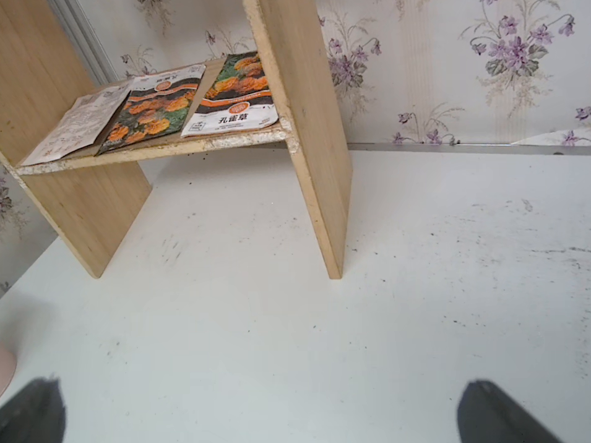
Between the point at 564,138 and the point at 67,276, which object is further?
the point at 67,276

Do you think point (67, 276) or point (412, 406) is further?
point (67, 276)

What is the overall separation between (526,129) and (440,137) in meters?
0.115

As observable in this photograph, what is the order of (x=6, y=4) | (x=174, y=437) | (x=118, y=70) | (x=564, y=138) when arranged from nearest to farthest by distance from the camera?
1. (x=174, y=437)
2. (x=6, y=4)
3. (x=564, y=138)
4. (x=118, y=70)

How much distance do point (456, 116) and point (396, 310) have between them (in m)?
0.321

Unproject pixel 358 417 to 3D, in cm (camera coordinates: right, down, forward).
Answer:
(5.6, 16.9, 42.6)

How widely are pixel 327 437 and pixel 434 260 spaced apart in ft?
0.732

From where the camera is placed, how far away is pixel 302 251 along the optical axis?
58.0cm

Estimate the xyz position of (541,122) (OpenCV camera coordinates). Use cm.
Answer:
(34.9, -13.6, 62.4)

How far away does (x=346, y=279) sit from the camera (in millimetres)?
532

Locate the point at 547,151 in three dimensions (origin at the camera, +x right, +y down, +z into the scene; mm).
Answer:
(337, -93, 597)

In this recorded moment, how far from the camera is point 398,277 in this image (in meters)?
0.516

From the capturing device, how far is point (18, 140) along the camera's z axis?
0.505m

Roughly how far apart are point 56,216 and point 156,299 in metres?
0.181

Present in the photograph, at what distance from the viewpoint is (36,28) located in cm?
52.7

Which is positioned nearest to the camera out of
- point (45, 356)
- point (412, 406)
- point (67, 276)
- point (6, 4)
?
point (412, 406)

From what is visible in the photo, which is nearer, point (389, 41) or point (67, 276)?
point (389, 41)

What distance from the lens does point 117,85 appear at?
591 mm

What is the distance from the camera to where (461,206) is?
567 millimetres

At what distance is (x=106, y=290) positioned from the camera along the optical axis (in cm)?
62.4

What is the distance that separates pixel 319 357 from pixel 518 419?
1.310 ft

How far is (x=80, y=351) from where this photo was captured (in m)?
0.558

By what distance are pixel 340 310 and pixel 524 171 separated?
11.98 inches
